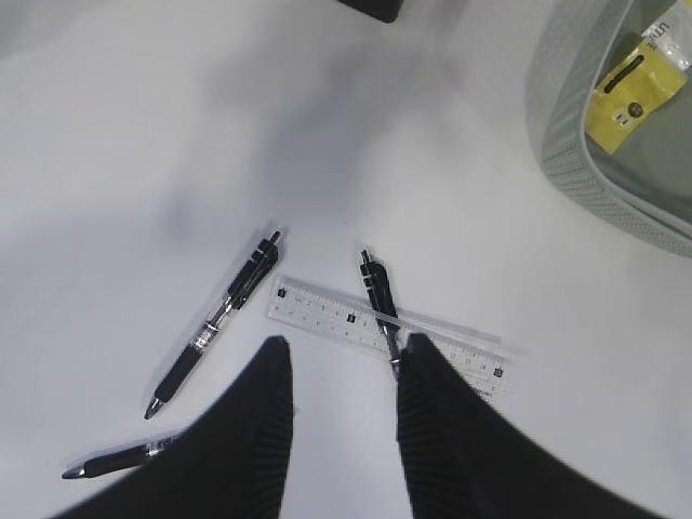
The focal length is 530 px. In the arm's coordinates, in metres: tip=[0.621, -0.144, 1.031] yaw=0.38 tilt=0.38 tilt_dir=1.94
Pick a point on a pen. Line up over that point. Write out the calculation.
Pen: at (263, 260)
Going straight down, the gripper lands at: (335, 259)
Gap right in the image: about -0.047 m
Gap up in the image: about 0.001 m
Image right, in the arm's axes = (cos(yaw), sin(yaw)) = (cos(0.38), sin(0.38)) = (0.929, 0.371)
Image up, in the arm's axes = (-sin(yaw), cos(yaw)) = (-0.371, 0.929)
Move = gap right * image right + gap up * image up = -0.047 * (0.929, 0.371) + 0.001 * (-0.371, 0.929) = (-0.044, -0.017) m
Goal = tip + move = (0.621, -0.144) + (-0.044, -0.017) = (0.577, -0.161) m
Distance to move = sqrt((-0.044)^2 + (-0.017)^2) = 0.047 m
Lined up already (within 0.02 m)? 0.047 >= 0.02, so no
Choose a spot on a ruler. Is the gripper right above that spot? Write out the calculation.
Ruler: at (340, 318)
Going straight down, the gripper lands at: (335, 259)
Gap right in the image: about 0.003 m
Gap up in the image: about -0.040 m
Image right, in the arm's axes = (cos(yaw), sin(yaw)) = (cos(0.38), sin(0.38)) = (0.929, 0.371)
Image up, in the arm's axes = (-sin(yaw), cos(yaw)) = (-0.371, 0.929)
Move = gap right * image right + gap up * image up = 0.003 * (0.929, 0.371) + (-0.040) * (-0.371, 0.929) = (0.018, -0.036) m
Goal = tip + move = (0.621, -0.144) + (0.018, -0.036) = (0.639, -0.180) m
Distance to move = sqrt(0.018^2 + (-0.036)^2) = 0.040 m
Lined up (within 0.02 m)? 0.040 >= 0.02, so no
